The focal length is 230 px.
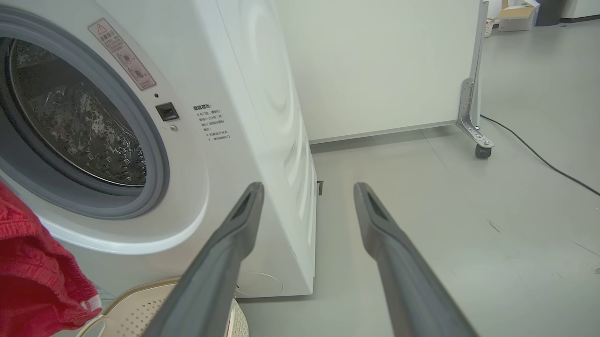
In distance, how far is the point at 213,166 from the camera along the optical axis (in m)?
0.28

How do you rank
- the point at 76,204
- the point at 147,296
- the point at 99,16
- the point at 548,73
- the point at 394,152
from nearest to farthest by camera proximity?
the point at 99,16 → the point at 76,204 → the point at 147,296 → the point at 394,152 → the point at 548,73

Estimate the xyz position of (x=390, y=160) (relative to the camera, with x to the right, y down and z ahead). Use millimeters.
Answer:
(326, -31, 819)

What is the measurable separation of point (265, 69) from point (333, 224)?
0.45 m

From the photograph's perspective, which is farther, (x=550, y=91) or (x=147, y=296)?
(x=550, y=91)

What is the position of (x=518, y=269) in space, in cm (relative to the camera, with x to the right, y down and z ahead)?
(43.0, 19.6, 43.1)

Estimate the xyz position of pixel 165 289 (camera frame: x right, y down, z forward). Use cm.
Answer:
(-25.7, 23.4, 44.4)

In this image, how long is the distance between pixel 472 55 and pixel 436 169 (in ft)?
1.21

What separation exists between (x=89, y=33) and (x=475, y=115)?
1.01 m

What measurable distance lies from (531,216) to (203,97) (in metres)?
0.72

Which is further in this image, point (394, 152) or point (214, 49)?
point (394, 152)

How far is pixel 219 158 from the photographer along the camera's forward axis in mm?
276

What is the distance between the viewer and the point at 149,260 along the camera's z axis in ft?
1.37

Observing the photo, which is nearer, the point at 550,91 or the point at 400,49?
the point at 400,49

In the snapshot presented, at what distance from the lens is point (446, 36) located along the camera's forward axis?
2.178 feet

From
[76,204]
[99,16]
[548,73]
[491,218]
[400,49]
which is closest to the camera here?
[99,16]

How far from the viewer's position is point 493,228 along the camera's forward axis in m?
0.52

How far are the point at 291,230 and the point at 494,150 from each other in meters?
0.75

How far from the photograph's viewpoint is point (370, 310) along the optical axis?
1.441 feet

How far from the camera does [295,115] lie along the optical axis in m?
0.55

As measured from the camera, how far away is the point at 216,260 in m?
0.07

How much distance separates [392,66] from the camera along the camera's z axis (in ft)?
2.38

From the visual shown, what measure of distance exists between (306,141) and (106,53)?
502 millimetres
